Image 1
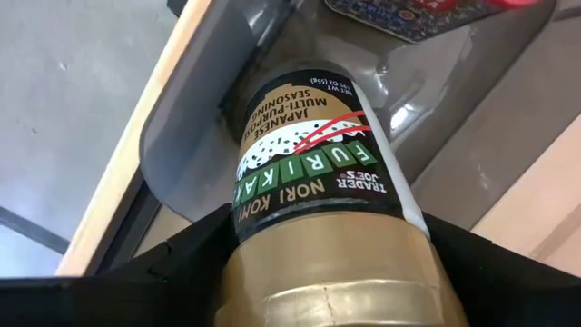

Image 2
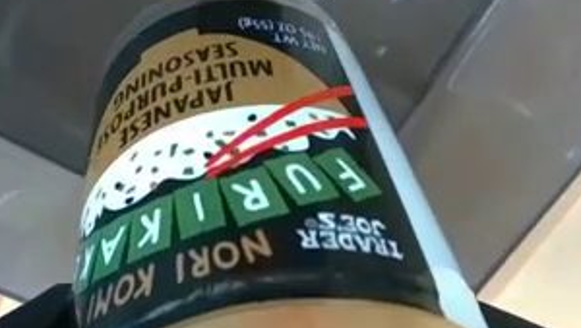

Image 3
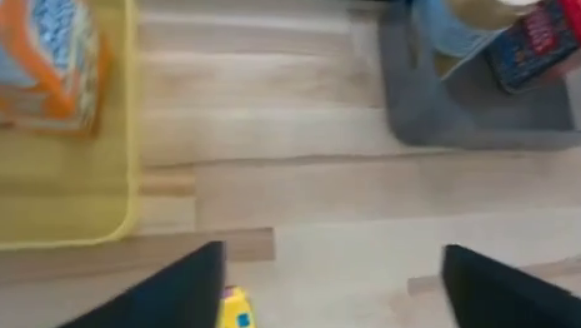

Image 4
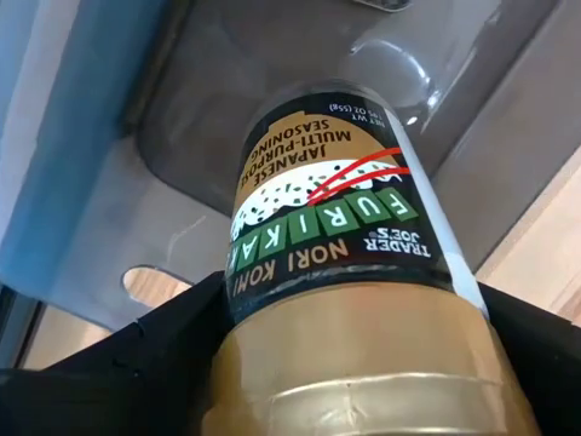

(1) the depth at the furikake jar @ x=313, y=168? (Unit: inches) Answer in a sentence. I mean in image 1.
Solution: The furikake jar @ x=313, y=168 lies at roughly 3.1 in from the camera.
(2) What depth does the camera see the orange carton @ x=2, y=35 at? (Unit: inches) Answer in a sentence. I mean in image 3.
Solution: The photo places the orange carton @ x=2, y=35 at a depth of 6.4 in.
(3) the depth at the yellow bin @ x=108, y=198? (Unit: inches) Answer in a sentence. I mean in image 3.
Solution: The distance from the camera to the yellow bin @ x=108, y=198 is 10.5 in.
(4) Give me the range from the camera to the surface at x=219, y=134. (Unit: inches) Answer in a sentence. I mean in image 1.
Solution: As far as I can tell, the surface at x=219, y=134 is 7.2 in from the camera.
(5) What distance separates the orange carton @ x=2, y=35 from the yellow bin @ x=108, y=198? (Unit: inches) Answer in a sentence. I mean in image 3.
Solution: The straight-line distance between the orange carton @ x=2, y=35 and the yellow bin @ x=108, y=198 is 5.0 in.
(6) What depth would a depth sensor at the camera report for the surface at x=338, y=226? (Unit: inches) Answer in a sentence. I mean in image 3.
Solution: As far as I can tell, the surface at x=338, y=226 is 11.4 in from the camera.
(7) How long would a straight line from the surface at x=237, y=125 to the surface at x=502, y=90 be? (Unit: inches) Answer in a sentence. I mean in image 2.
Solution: The Euclidean distance from the surface at x=237, y=125 to the surface at x=502, y=90 measures 4.0 in.
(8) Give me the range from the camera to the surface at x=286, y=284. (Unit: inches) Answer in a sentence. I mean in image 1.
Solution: The estimated depth of the surface at x=286, y=284 from the camera is 2.4 in.
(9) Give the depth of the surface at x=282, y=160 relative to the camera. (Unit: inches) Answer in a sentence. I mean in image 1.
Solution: In camera coordinates, the surface at x=282, y=160 has a depth of 3.3 in.
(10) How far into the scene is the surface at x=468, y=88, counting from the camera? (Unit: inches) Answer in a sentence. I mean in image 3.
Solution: In camera coordinates, the surface at x=468, y=88 has a depth of 13.4 in.
